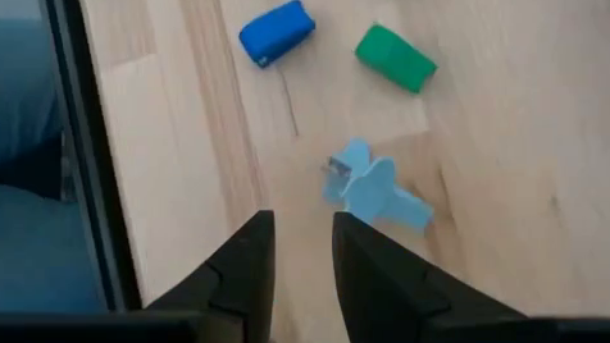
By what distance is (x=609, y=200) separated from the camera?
0.203 m

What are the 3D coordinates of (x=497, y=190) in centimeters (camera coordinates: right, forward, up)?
(9.4, 21.2, -0.9)

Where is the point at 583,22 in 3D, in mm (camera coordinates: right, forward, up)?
(130, 204, 70)

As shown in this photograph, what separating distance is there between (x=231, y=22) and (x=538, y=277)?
20.9 centimetres

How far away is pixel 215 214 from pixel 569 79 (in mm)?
194

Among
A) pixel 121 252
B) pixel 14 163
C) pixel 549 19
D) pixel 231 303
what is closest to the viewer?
pixel 231 303

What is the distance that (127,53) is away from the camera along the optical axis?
25.2cm

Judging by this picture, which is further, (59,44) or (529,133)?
(59,44)

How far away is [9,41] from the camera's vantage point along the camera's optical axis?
0.544m

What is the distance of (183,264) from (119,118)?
0.329 feet

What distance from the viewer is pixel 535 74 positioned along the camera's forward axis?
20.8cm

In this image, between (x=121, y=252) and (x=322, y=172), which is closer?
(x=322, y=172)

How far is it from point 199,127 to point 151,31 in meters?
0.069

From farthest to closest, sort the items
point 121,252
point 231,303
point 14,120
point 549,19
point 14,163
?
point 14,163 → point 14,120 → point 121,252 → point 549,19 → point 231,303

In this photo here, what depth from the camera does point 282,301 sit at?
0.234 m

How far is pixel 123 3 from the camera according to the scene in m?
0.252

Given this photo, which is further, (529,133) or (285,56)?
(285,56)

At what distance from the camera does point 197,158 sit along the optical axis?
0.243 m

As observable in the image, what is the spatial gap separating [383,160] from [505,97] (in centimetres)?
7.9

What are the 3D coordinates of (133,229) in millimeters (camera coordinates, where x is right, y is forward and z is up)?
(-108, 253, -37)

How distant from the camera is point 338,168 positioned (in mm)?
219

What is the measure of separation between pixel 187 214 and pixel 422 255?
0.134m

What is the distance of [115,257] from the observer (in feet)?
0.836
